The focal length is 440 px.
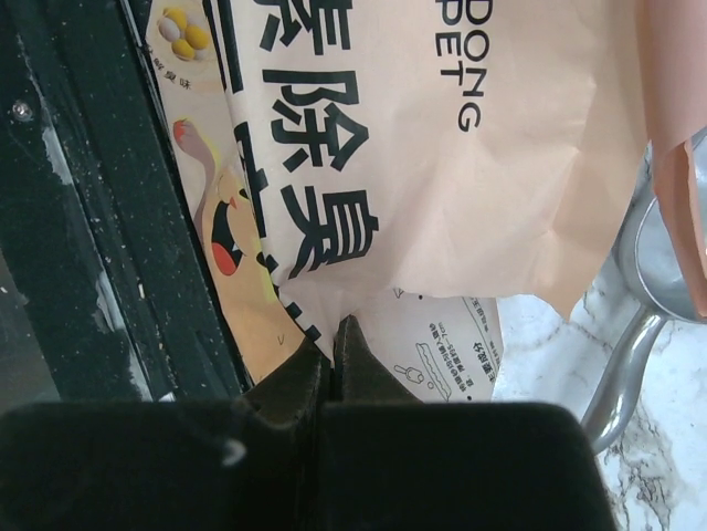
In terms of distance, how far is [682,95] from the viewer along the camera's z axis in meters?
0.09

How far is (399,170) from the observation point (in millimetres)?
109

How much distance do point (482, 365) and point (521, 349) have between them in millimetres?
117

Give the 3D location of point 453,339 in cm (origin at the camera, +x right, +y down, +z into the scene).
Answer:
(3.6, 2.7, 16.3)

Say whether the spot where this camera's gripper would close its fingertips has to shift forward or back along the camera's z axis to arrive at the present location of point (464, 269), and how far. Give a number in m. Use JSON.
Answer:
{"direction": "back", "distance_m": 0.023}

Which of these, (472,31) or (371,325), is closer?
(472,31)

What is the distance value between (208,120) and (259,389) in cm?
11.0

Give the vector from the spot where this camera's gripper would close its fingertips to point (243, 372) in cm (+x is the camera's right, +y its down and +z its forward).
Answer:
(-7.0, 5.1, 14.3)

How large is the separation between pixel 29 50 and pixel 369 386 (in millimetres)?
307

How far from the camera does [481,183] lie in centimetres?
11.8

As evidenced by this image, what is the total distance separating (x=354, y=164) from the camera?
10.3 centimetres

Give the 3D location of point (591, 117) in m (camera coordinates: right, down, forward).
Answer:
(0.058, -0.037, 0.106)

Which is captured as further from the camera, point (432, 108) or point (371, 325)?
point (371, 325)

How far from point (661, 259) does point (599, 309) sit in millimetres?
46

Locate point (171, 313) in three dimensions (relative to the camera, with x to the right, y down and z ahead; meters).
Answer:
(-0.120, 0.030, 0.282)

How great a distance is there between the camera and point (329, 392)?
9.1 cm

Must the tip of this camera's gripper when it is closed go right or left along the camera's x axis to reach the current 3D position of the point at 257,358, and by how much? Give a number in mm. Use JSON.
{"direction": "left", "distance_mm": 35}

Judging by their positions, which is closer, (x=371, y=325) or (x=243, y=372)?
(x=371, y=325)

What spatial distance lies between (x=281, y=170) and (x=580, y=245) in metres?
0.09

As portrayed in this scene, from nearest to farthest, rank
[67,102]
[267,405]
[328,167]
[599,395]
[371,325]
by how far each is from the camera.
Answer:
[267,405], [328,167], [371,325], [599,395], [67,102]

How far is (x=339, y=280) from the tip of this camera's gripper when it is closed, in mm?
41

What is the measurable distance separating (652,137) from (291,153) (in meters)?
0.08

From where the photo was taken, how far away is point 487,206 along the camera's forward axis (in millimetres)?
120

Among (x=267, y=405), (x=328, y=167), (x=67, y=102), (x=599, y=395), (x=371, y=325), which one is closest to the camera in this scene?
(x=267, y=405)

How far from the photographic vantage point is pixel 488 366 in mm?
171

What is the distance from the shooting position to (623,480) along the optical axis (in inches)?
11.06

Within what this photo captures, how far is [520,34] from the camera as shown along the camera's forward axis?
0.337 feet
